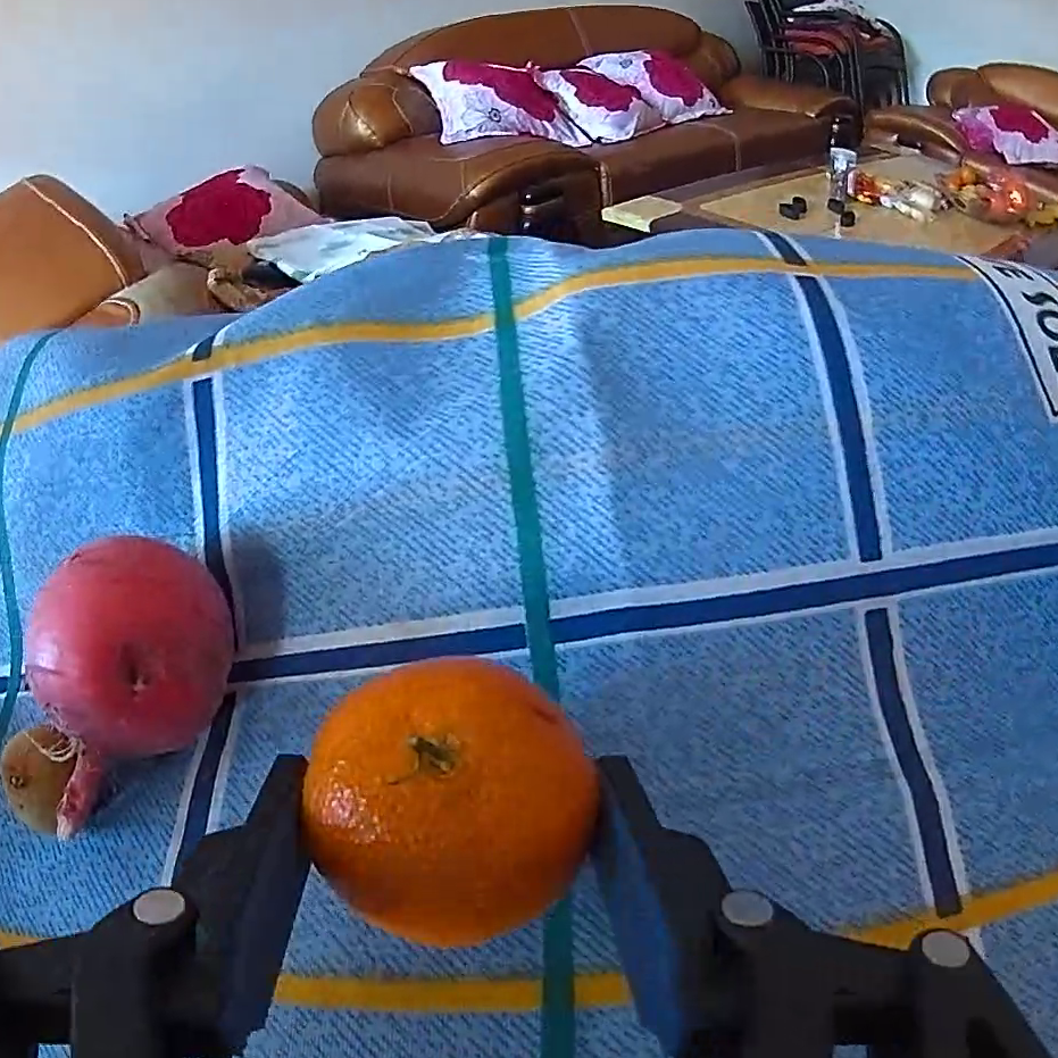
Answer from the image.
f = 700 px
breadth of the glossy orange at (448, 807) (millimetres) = 43
